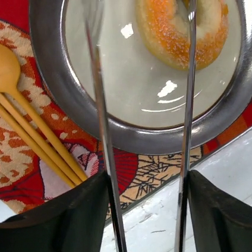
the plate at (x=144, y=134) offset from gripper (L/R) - left: 0.3 in
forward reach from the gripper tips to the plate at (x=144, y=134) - 3.0 in
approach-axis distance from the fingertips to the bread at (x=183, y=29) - 4.8 in
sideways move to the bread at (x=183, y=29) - right: 1.1 in
